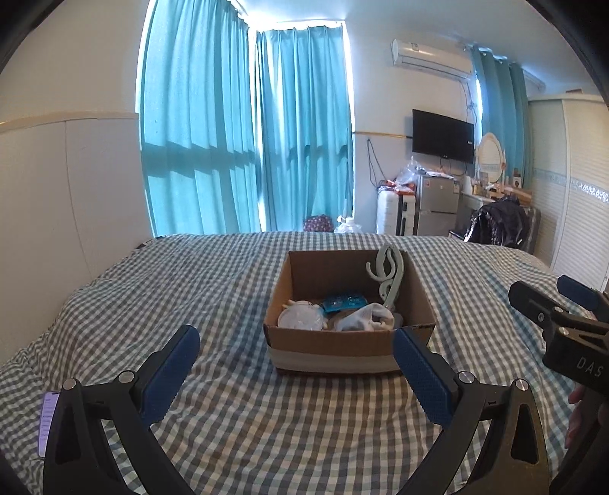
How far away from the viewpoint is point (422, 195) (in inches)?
67.30

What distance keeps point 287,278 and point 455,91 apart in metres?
2.642

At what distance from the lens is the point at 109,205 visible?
548 millimetres

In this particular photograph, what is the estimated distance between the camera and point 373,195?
2.161m

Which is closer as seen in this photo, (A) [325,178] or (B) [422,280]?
(B) [422,280]

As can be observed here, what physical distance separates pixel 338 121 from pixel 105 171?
2.122 meters

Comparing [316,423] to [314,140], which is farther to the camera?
[314,140]

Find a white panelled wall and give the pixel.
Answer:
(68, 198)

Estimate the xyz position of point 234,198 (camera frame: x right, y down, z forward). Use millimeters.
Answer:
(-451, -457, 1643)

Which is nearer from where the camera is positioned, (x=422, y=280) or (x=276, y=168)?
(x=422, y=280)

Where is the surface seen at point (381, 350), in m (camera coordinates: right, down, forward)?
(0.107, 0.112, 0.263)

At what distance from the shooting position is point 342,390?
0.287 metres

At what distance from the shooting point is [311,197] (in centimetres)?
240.7

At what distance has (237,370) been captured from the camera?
31.6 cm

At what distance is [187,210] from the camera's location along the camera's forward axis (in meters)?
1.115

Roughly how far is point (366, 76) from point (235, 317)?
7.857 ft

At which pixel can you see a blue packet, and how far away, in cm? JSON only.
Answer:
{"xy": [344, 302], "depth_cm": 38.6}

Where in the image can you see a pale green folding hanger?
(386, 274)

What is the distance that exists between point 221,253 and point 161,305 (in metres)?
0.254

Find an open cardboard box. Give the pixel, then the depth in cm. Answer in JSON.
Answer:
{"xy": [334, 345], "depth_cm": 26.7}

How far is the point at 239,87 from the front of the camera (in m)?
1.506

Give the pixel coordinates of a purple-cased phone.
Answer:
(47,419)
